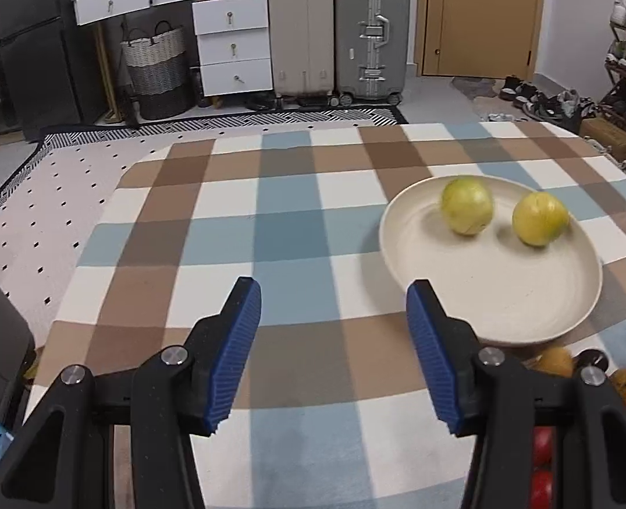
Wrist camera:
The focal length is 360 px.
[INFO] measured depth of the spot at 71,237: 1187 millimetres
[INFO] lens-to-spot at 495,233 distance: 360 millimetres
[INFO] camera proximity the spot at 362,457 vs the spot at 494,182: the spot at 362,457
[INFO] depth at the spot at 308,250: 366 millimetres
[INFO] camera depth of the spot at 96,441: 62 millimetres
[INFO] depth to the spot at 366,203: 420 millimetres
